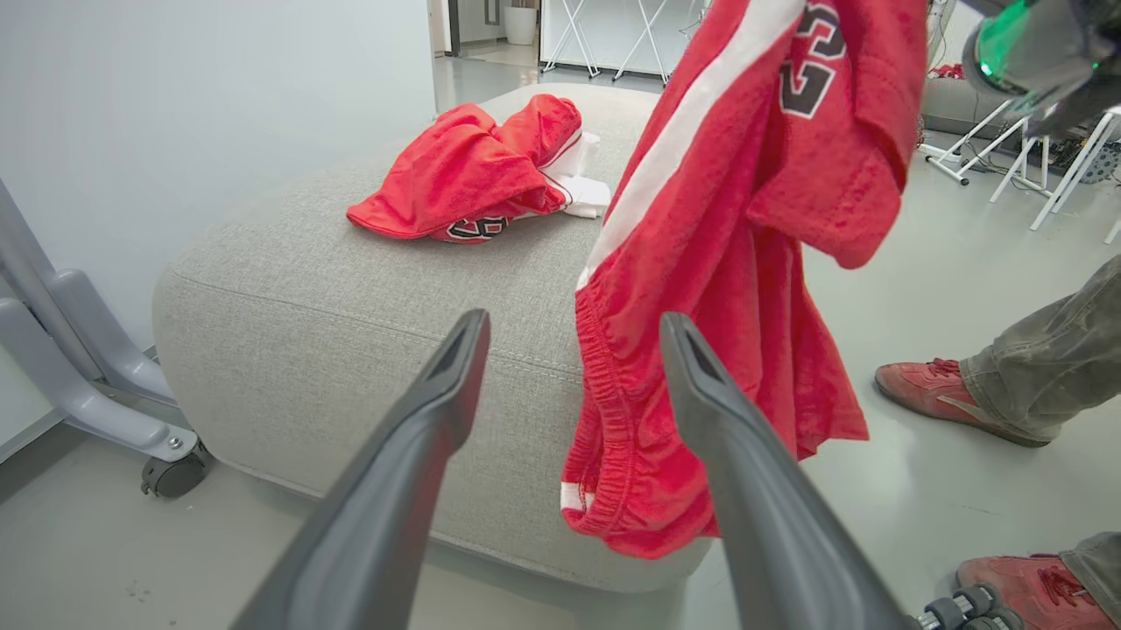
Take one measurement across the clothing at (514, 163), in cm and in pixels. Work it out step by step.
Physical size ≈ 21.6 cm
Edges: (368, 198), (596, 145)
Apparent size = √((596 − 368)² + (198 − 145)²) = 234 px
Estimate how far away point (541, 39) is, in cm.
355.8
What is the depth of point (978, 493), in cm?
58.1
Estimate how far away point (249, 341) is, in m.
0.331
